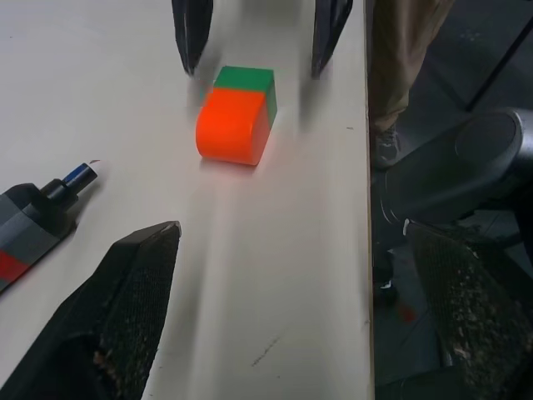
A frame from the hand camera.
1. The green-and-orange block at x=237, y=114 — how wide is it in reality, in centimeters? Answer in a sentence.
The width of the green-and-orange block at x=237, y=114 is 4.1 cm.
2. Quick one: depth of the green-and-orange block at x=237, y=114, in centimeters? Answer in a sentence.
The green-and-orange block at x=237, y=114 appears at a camera distance of 16.8 cm.
